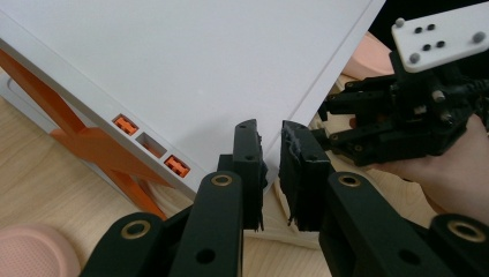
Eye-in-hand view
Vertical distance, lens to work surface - 0.267 m.
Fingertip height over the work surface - 0.171 m.
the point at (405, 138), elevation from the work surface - 0.140 m.
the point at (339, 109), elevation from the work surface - 0.101 m.
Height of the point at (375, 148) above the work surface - 0.122 m.
